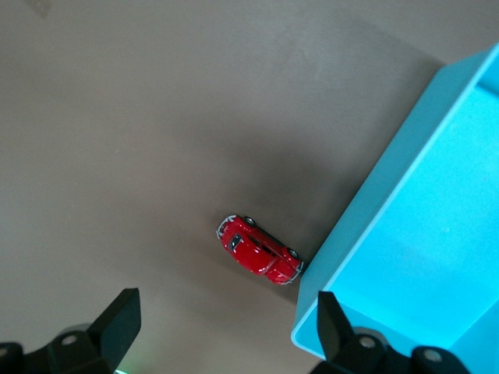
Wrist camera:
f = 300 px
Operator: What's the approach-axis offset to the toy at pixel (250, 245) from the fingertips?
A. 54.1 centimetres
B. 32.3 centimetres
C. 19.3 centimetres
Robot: C
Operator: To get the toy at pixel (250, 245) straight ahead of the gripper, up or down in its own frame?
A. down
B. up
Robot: A
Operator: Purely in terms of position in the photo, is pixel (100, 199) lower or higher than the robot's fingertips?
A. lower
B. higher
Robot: B
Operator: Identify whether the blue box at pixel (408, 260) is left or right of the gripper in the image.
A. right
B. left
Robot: A
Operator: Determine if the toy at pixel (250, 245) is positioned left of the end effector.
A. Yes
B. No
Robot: B
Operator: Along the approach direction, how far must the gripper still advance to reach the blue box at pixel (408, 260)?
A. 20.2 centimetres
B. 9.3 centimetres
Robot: A
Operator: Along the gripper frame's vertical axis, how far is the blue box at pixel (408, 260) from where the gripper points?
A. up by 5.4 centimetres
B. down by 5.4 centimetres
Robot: B
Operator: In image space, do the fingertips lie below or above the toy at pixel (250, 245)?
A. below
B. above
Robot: A
